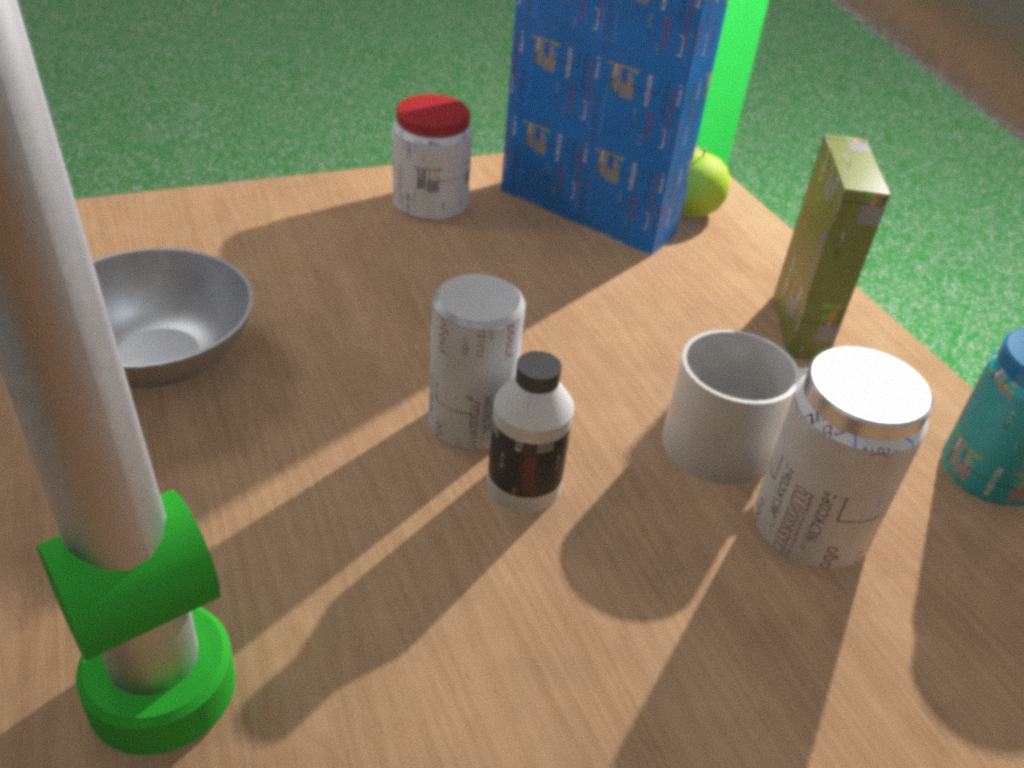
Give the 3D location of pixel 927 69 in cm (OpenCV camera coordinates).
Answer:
(7.4, -5.6, 16.9)

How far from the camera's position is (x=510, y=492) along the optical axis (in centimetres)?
66.9

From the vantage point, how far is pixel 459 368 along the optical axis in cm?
66.9

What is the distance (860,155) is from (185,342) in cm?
58.3

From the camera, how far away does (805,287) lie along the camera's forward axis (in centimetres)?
81.3

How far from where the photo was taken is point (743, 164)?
3.017 m

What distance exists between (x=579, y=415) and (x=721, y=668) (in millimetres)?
243

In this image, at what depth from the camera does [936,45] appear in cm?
15.7

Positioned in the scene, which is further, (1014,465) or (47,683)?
(1014,465)

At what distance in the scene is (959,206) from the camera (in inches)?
114.84

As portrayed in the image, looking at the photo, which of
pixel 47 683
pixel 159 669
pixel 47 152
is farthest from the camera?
pixel 47 683

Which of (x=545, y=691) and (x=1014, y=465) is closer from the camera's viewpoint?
(x=545, y=691)

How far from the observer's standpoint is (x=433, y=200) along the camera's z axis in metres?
0.957

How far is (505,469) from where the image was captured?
25.92 inches

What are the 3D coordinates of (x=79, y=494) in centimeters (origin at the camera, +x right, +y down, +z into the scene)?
(-19.4, 4.9, 42.4)

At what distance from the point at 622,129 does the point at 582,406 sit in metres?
0.299
